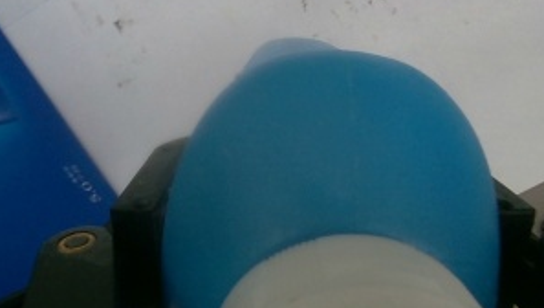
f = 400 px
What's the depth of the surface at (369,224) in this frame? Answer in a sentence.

That's 67 mm.

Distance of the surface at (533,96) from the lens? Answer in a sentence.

It's 303 mm away.

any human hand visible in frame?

No, there's no hand in view.

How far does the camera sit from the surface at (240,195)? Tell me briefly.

Estimated at 71 mm.

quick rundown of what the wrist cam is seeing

A rounded blue object with a white cap-like part fills the lower middle of the view, with black gripper parts on both sides. Behind it is a pale surface with some dark specks. A flat, darker blue item with small printing runs along the left edge.

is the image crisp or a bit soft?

It's a bit soft and grainy, with fine detail slightly blurred.

